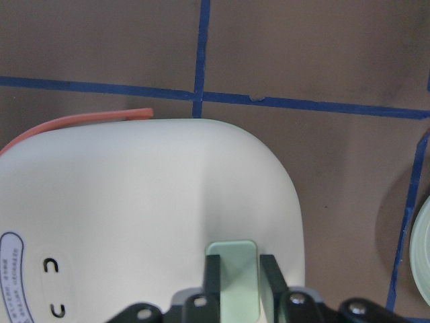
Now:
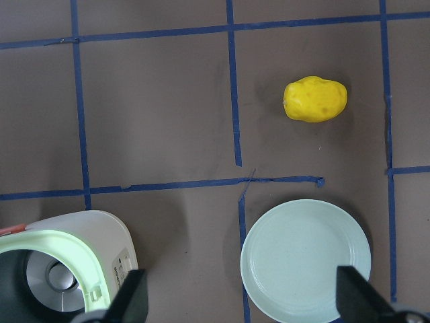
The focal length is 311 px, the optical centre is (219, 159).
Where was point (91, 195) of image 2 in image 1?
[204, 103]
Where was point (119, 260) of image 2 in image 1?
hidden
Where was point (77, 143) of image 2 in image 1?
[195, 19]
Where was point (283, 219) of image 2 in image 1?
out of view
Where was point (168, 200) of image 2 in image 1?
[315, 127]
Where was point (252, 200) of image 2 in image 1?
out of view
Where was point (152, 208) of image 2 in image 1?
[289, 136]
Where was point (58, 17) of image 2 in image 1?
out of view
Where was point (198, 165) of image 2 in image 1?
[371, 81]
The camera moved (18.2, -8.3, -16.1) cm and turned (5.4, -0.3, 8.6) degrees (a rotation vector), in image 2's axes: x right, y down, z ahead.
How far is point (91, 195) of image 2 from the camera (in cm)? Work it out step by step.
Match in image 1: (204, 103)
Lens distortion: small
Corrected for the turn = (204, 103) rotated by (-5.4, 0.3, -8.6) degrees = (200, 135)
Disparity in x = 200 - 91 = 109 px
Pixels from centre = 200 - 219 = -19 px
Depth = (focal length * move right - pixels from centre * move ahead) / disparity = (311 * 18.2 - (-19) * (-16.1)) / 109 = (5660.2 - 305.9) / 109 = 5354.3 / 109 = 49.1 cm
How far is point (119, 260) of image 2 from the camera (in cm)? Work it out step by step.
Match in image 1: hidden, so can't triangulate
Depth ~ 39.9 cm
